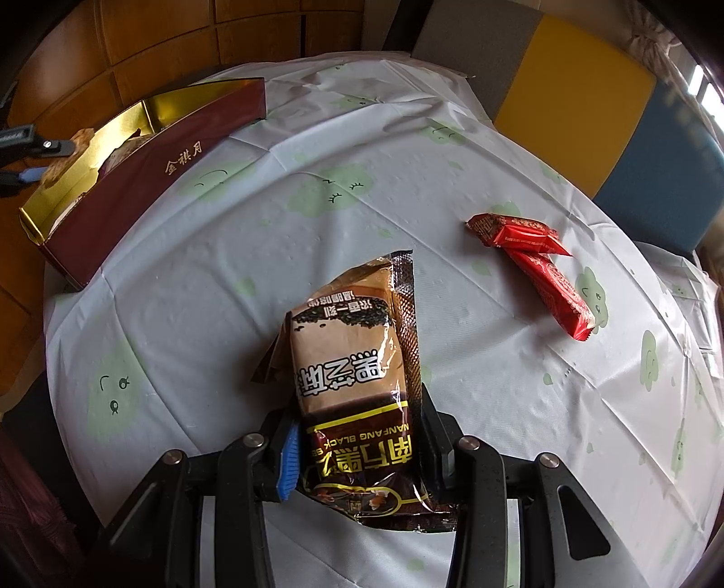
* **nearer item, the spot at pixel (x=362, y=309) vs the spot at pixel (x=160, y=278):** The spot at pixel (x=362, y=309)
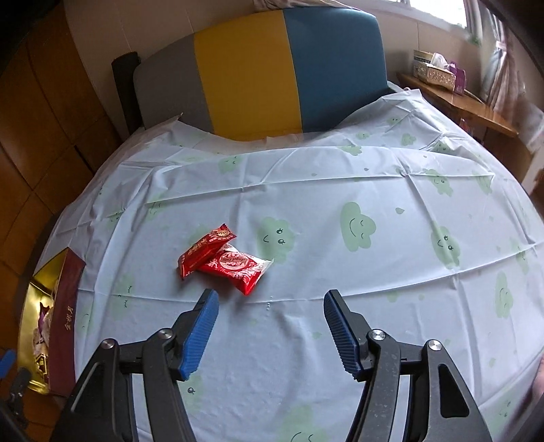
* **nearer item, the spot at pixel (x=135, y=202) vs the spot at pixel (x=288, y=189):** The spot at pixel (x=288, y=189)
